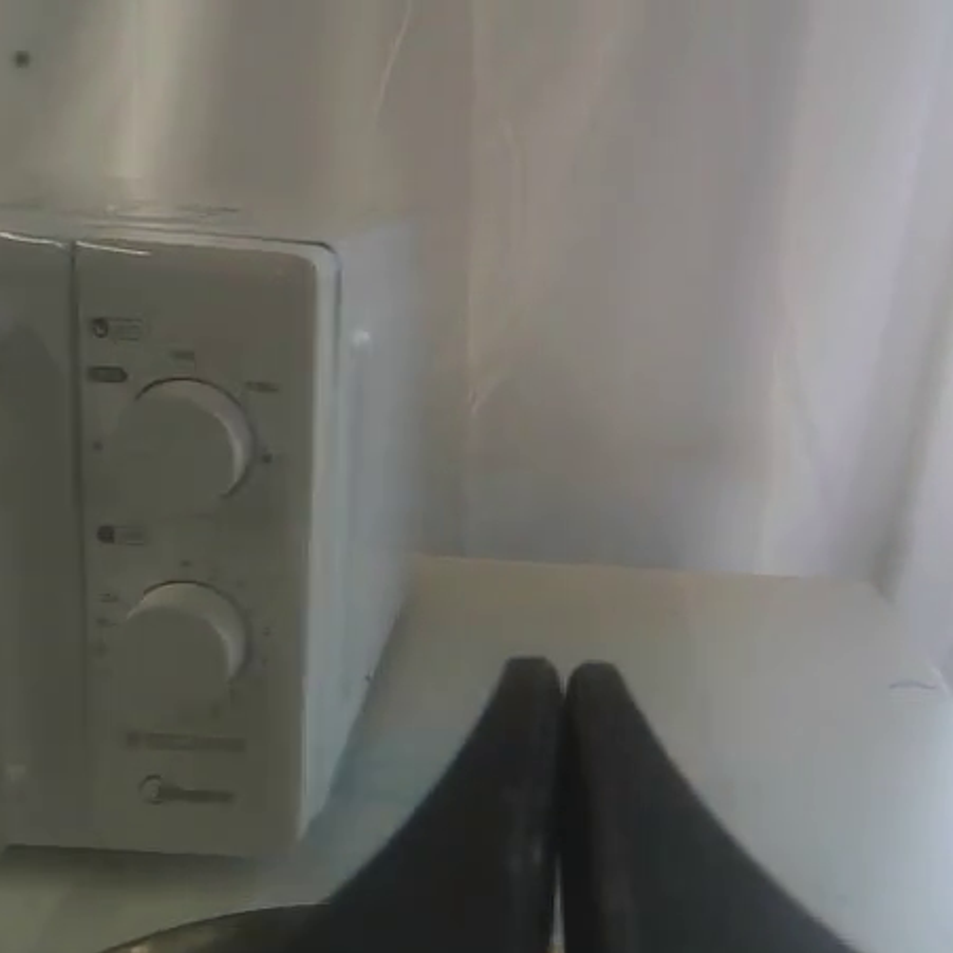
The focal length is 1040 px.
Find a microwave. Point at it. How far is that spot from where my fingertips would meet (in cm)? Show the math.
Where the fingertips would meet: at (559, 736), depth ≈ 12.0 cm
Microwave: at (155, 423), depth ≈ 33.2 cm
Ahead = object depth - fingertip depth = 33.2 - 12.0 = 21.2 cm
Right of the fingertips ≈ -12.9 cm
Down from the fingertips ≈ -4.4 cm
Distance = sqrt(ahead^2 + right^2 + down^2) = sqrt(21.2^2 + (-12.9)^2 + (-4.4)^2) = 25.2 cm
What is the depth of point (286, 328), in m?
0.33
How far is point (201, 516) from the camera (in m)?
0.34
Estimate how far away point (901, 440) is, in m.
0.75
